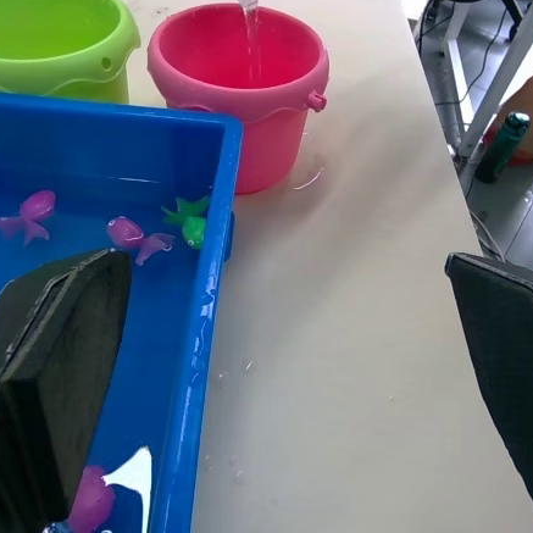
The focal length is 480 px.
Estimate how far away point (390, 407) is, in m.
0.24
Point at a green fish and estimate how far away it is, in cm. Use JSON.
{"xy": [189, 212], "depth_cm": 27.8}
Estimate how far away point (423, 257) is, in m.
0.31
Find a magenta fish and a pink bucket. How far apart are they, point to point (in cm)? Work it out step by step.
Magenta fish: at (35, 210), depth ≈ 28.1 cm
Pink bucket: at (200, 68), depth ≈ 33.5 cm
Offset in the image plane ≈ 13.5 cm
Depth offset = 33.5 − 28.1 = 5.4 cm
Straight-line distance = √(offset in the image plane² + depth offset²) = √(13.5² + 5.4²) = 14.5 cm
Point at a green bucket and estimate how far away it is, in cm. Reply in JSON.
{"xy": [46, 38], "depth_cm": 33.5}
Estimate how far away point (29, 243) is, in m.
0.28
